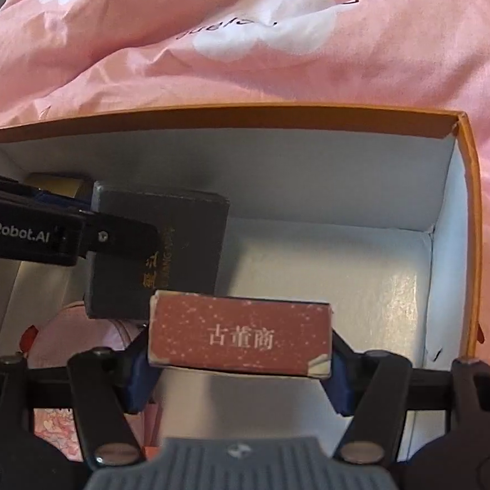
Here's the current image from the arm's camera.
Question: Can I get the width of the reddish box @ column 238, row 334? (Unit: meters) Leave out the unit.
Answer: 0.020

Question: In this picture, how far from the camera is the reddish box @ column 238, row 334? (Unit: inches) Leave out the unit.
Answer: 4.2

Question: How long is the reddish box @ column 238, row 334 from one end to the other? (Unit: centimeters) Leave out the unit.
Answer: 4.8

